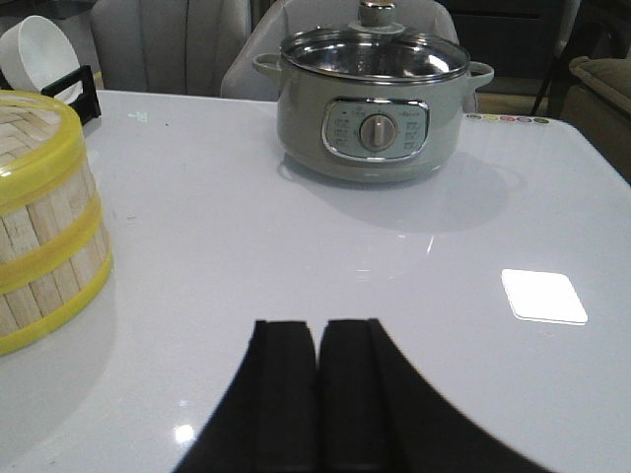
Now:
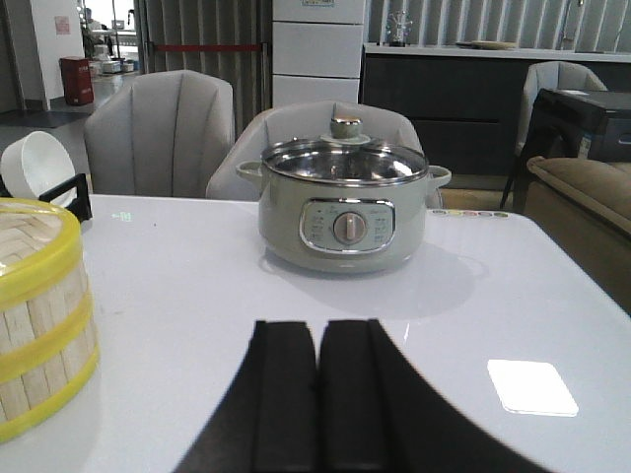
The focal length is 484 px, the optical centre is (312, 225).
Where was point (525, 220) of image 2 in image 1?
[567, 127]
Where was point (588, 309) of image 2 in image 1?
out of view
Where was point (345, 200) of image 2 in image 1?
[373, 100]
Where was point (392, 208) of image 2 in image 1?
[426, 110]
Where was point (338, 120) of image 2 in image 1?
[369, 4]
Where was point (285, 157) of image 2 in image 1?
[307, 49]
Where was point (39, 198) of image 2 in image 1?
[42, 92]
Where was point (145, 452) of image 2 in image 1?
[161, 361]
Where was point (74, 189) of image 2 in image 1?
[79, 83]
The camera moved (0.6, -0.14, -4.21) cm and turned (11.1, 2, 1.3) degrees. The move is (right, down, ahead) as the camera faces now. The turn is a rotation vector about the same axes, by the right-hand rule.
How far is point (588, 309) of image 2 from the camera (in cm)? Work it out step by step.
Same point in image 1: out of view, so can't triangulate
Depth ≈ 61.0 cm
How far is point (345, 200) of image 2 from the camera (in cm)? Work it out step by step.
Same point in image 1: (373, 100)
Lens distortion: small
Without the rotation = (373, 100) rotated by (-11.1, -2, -1.3) degrees = (353, 196)
Disparity in x = 353 - 345 = 8 px, too small to triangulate
Depth ≈ 59.3 cm
